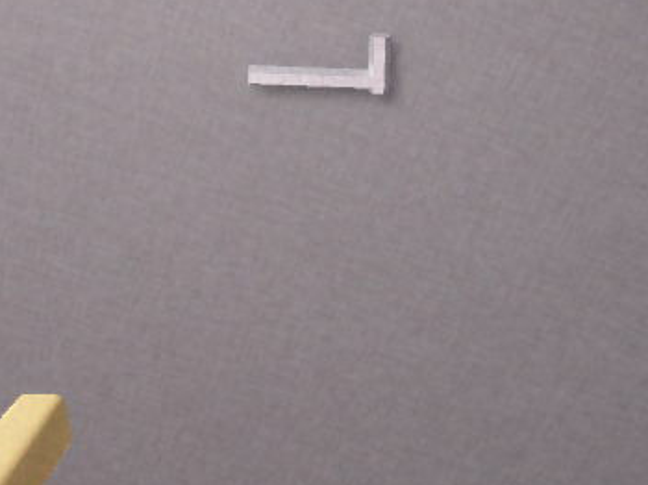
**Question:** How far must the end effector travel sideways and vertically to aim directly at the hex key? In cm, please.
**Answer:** 2.8 cm left, 1.5 cm up.

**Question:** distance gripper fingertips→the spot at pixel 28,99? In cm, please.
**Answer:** 21.6 cm.

